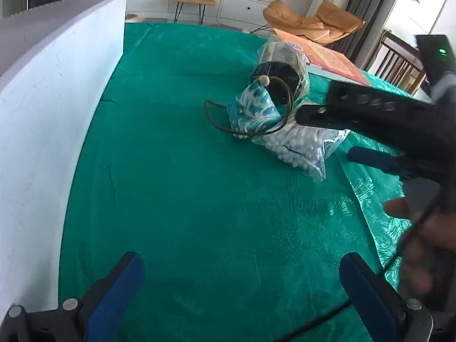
Does the blue patterned fabric pouch near (252, 112) have a width larger than 16mm?
yep
